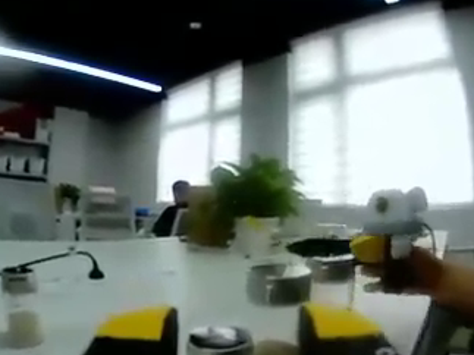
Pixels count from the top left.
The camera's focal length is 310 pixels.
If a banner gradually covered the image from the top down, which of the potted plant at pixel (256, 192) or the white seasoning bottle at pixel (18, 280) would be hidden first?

the potted plant

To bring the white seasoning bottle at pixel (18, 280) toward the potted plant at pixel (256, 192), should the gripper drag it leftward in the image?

no

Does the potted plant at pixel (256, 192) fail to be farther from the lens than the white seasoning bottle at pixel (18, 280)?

no

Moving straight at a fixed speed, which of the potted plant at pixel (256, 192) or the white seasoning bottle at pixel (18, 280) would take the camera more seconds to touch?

the potted plant

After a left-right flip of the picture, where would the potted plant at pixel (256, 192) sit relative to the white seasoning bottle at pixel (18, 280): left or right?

left

